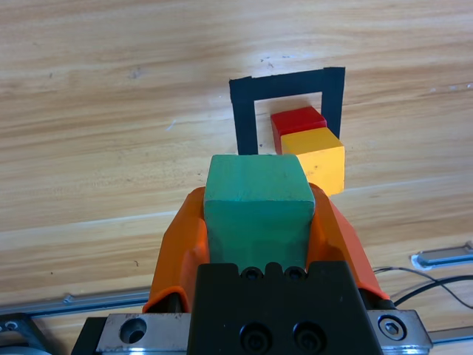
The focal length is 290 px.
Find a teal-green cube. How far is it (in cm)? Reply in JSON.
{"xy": [259, 200], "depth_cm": 11.0}
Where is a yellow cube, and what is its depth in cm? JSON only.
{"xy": [319, 151], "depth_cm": 20.5}
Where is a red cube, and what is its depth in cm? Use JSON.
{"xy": [299, 120], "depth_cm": 24.6}
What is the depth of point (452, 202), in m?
0.339
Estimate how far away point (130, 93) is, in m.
0.253
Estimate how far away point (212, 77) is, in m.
0.251
